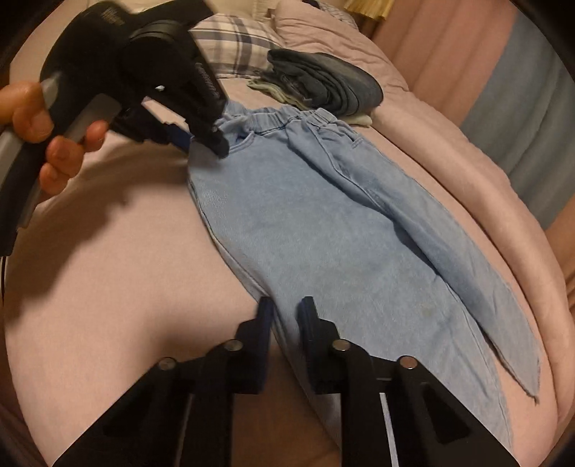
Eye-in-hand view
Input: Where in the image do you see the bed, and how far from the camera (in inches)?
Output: (108, 287), 4.1 in
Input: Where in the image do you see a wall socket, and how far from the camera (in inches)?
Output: No wall socket in this image.
